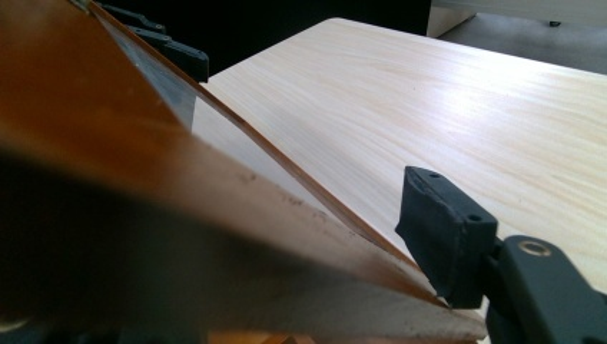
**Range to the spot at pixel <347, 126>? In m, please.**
0.384m.

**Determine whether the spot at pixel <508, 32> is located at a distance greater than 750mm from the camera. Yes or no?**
Yes.

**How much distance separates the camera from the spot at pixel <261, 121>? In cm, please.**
43.7cm.

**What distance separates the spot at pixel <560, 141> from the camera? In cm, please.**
29.6cm.

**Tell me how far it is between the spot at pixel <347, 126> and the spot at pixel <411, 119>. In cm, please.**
7.6cm.

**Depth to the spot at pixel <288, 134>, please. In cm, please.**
40.1cm.

